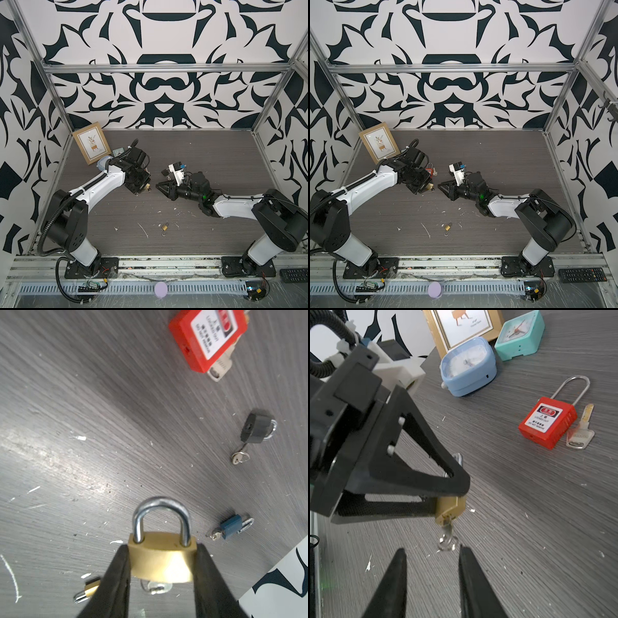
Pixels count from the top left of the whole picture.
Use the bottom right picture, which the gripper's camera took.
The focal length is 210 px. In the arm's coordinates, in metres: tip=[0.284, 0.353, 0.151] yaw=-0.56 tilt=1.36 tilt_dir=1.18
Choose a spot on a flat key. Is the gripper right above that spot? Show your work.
Flat key: at (580, 434)
Spot straight below the gripper: (538, 613)
Gap right in the image ≈ 0.092 m
Gap up in the image ≈ 0.124 m
Image right, in the arm's axes = (cos(yaw), sin(yaw)) = (cos(-0.56), sin(-0.56)) = (0.847, -0.531)
Image up, in the arm's axes = (-sin(yaw), cos(yaw)) = (0.531, 0.847)
Move = gap right · image right + gap up · image up = 0.092 · (0.847, -0.531) + 0.124 · (0.531, 0.847) = (0.144, 0.056) m
New position = tip + move = (0.284, 0.353) + (0.144, 0.056) = (0.428, 0.409) m
Distance to move = √(0.144² + 0.056²) = 0.155 m
Lined up (within 0.02 m)? 0.155 ≥ 0.02, so no
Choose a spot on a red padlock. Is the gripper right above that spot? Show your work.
Red padlock: at (547, 422)
Spot straight below the gripper: (538, 613)
Gap right in the image ≈ 0.071 m
Gap up in the image ≈ 0.139 m
Image right, in the arm's axes = (cos(yaw), sin(yaw)) = (cos(-0.56), sin(-0.56)) = (0.847, -0.531)
Image up, in the arm's axes = (-sin(yaw), cos(yaw)) = (0.531, 0.847)
Move = gap right · image right + gap up · image up = 0.071 · (0.847, -0.531) + 0.139 · (0.531, 0.847) = (0.134, 0.080) m
New position = tip + move = (0.284, 0.353) + (0.134, 0.080) = (0.418, 0.433) m
Distance to move = √(0.134² + 0.080²) = 0.156 m
Lined up (within 0.02 m)? 0.156 ≥ 0.02, so no
